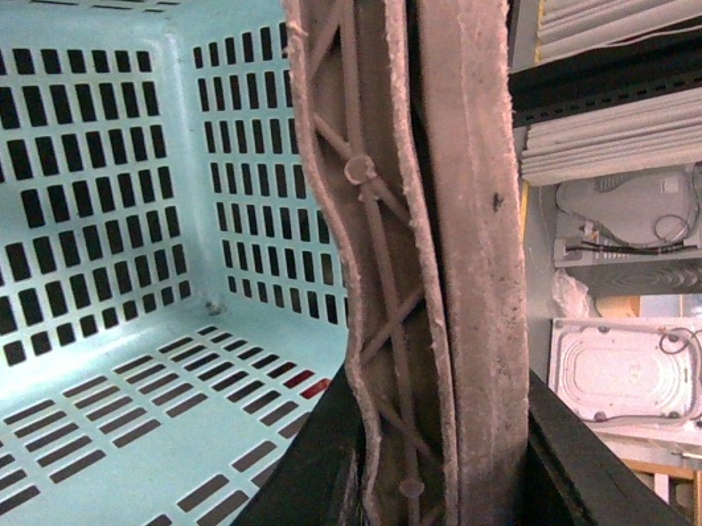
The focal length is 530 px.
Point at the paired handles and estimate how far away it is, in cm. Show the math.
Location: (448, 262)
Opposite edges: (339, 249), (519, 239)
Size in pixels = sqrt((519 - 339)^2 + (249 - 239)^2) = 180 px
True size: about 2.6 cm
Distance = focal length * true size / size in pixels = 530 * 2.6 / 180 = 7.7 cm
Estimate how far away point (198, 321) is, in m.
0.373
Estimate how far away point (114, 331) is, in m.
0.338
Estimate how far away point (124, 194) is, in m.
0.328
